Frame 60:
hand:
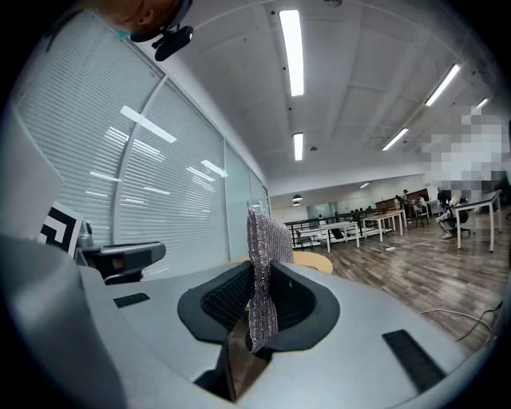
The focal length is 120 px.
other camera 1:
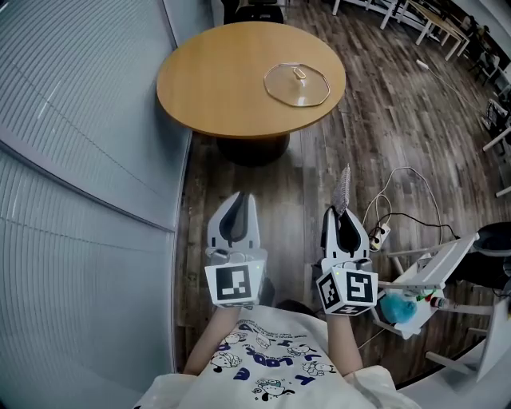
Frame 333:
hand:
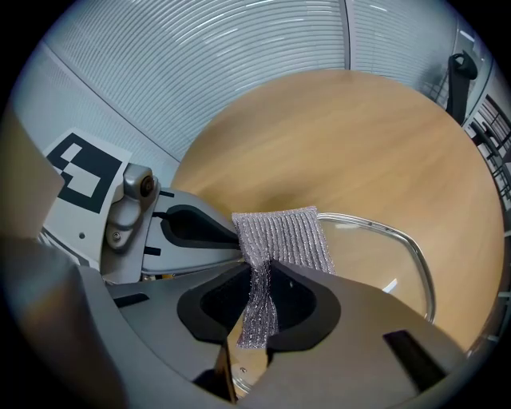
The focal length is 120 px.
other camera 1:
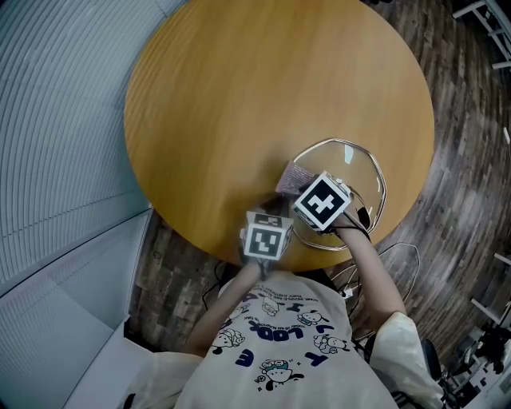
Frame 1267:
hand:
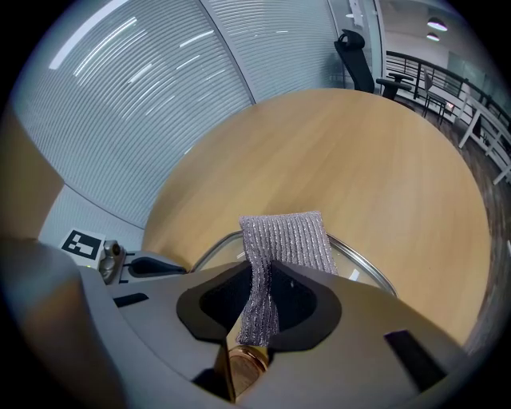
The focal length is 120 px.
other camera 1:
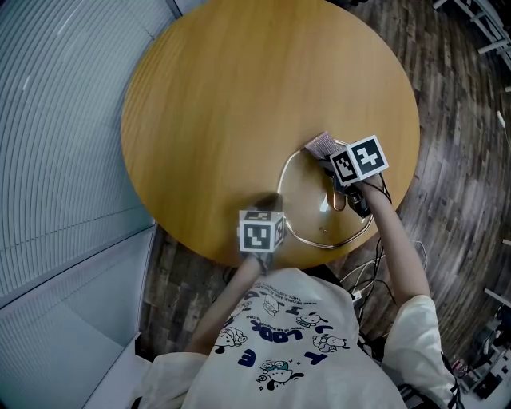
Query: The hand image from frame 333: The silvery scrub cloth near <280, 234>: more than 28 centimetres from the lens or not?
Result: No
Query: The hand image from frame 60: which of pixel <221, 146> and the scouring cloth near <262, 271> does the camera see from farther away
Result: Pixel <221, 146>, I'd say.
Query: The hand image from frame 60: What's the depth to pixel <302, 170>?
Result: Somewhere near 402.3 centimetres.
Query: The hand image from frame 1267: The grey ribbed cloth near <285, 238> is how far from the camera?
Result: Approximately 11.9 centimetres.
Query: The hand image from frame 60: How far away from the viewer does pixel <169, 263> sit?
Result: Looks like 59.6 centimetres.
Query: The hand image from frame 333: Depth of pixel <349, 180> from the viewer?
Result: It's 14.1 centimetres away.
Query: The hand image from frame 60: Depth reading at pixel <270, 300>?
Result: Maybe 9.6 centimetres.
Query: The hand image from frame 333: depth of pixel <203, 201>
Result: Roughly 14.1 centimetres.
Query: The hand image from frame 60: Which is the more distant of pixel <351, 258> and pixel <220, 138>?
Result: The farther one is pixel <351, 258>.
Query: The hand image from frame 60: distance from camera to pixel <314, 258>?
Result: Close to 83.4 centimetres.
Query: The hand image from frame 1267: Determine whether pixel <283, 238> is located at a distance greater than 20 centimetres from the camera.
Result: No
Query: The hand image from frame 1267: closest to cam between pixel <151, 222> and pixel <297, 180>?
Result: I'd say pixel <297, 180>.
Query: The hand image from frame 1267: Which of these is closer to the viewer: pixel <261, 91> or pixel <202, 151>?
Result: Pixel <202, 151> is the nearer one.
